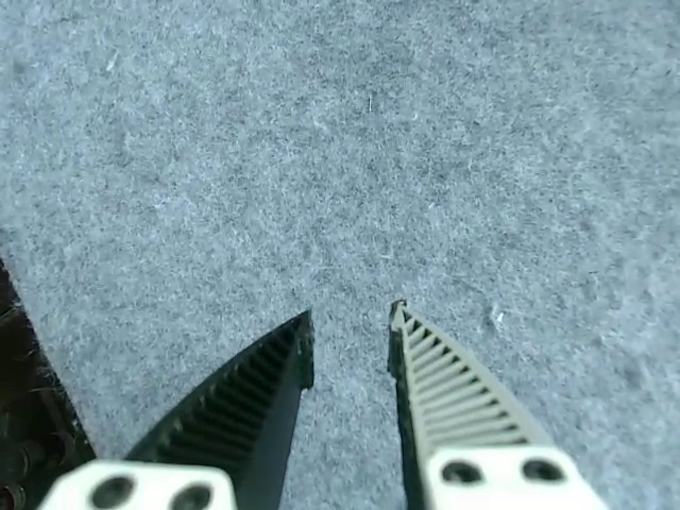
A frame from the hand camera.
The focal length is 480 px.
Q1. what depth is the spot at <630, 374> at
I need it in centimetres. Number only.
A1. 15.5

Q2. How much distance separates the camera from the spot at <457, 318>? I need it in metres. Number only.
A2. 0.166

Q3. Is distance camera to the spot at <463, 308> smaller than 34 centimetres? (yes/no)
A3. Yes

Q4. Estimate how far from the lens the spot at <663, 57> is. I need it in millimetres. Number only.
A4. 169

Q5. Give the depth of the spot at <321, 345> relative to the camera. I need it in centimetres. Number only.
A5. 17.1

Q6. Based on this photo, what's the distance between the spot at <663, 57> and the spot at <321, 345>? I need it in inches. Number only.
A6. 6.2

